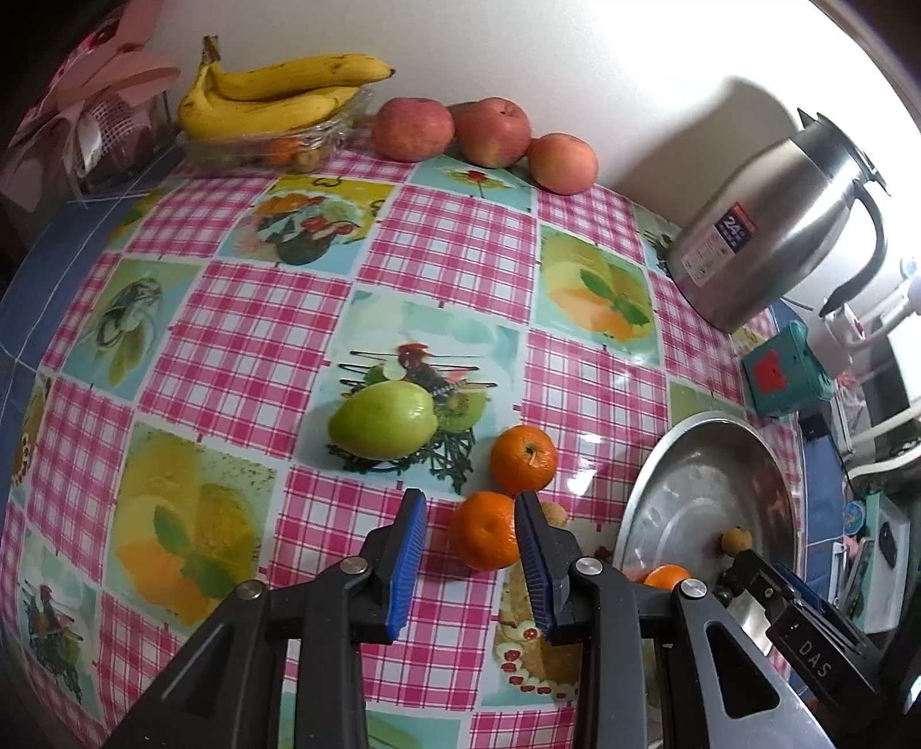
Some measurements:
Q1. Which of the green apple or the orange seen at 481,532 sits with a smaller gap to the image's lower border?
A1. the orange

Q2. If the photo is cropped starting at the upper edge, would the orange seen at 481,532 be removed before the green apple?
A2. no

